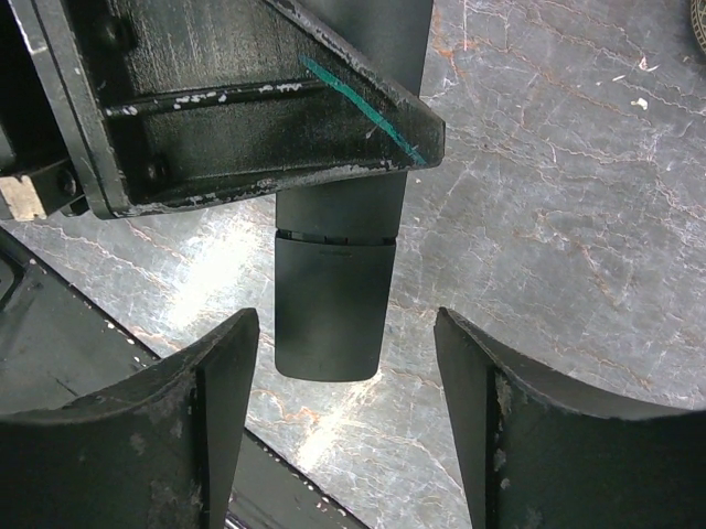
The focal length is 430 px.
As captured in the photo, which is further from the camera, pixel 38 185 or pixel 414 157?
pixel 414 157

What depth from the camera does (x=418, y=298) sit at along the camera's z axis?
0.991ft

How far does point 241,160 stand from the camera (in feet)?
0.354

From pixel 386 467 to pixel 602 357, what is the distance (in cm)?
17.2

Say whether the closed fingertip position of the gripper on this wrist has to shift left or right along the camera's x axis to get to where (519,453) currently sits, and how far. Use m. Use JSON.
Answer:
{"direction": "right", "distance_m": 0.032}

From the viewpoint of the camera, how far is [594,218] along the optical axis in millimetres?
290

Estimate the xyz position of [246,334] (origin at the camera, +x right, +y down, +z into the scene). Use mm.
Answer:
(-32, 21, 130)

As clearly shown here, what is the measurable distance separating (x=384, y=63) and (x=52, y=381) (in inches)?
13.64

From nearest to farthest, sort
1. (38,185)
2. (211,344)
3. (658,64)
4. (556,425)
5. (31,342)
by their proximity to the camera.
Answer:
1. (556,425)
2. (38,185)
3. (211,344)
4. (658,64)
5. (31,342)

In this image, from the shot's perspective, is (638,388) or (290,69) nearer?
(290,69)

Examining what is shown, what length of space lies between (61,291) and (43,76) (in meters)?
0.286

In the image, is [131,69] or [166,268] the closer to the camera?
[131,69]

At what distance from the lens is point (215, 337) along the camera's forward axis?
11.5 centimetres

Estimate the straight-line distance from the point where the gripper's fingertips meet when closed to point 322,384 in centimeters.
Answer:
17.7

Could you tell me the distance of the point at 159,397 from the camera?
77 millimetres

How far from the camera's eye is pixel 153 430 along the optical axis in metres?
0.069

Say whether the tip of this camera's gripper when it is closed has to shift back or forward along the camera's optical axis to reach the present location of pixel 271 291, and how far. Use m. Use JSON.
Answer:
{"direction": "forward", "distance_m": 0.160}

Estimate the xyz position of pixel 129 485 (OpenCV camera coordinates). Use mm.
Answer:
(-32, 32, 62)

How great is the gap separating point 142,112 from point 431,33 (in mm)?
249

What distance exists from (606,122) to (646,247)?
8.9 centimetres

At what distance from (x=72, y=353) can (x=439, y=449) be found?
0.281 meters

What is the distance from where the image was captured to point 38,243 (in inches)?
12.50

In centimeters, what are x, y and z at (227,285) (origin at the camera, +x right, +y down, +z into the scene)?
(-8.9, 1.5, 31.0)

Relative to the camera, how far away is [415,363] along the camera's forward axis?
306 mm

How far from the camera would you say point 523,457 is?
74mm

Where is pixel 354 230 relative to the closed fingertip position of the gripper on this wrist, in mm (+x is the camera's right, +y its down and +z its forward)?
(3, -28, -21)

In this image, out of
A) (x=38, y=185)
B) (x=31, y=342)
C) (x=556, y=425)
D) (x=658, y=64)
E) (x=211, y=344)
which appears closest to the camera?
(x=556, y=425)
